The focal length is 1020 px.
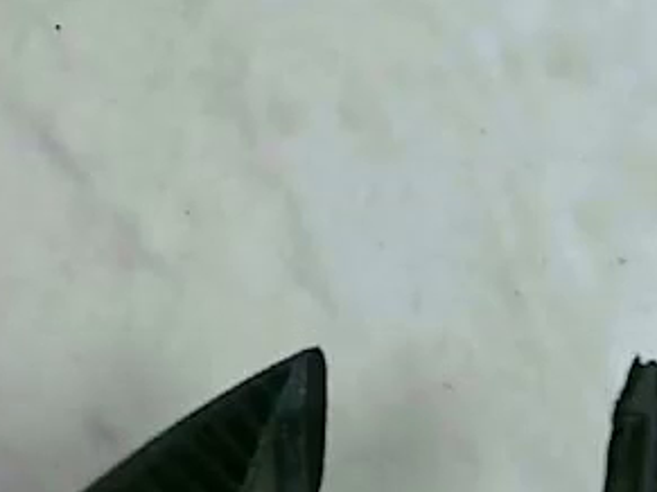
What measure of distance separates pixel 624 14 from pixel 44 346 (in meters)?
0.145

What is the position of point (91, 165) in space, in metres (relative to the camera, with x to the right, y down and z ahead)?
(-0.050, -0.017, 0.221)

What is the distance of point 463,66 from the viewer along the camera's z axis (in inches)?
8.87

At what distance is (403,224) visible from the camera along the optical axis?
0.212 metres

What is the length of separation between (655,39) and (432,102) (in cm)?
5.3

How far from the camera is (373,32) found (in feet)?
0.753

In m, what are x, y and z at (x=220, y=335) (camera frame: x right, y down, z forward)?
(-0.022, 0.018, 0.205)

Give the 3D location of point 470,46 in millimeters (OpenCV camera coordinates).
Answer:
(32, -45, 227)

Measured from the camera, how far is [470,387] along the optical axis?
7.87 inches

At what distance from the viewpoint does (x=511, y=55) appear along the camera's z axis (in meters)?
0.226

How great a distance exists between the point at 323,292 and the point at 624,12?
0.312 feet

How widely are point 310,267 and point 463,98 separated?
0.051 m

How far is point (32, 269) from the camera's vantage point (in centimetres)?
21.2

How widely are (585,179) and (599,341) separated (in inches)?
1.41

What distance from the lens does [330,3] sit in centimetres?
23.3

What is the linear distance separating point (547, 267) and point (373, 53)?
6.2 cm

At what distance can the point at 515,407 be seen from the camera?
0.198 m

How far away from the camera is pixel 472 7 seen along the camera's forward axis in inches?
9.08
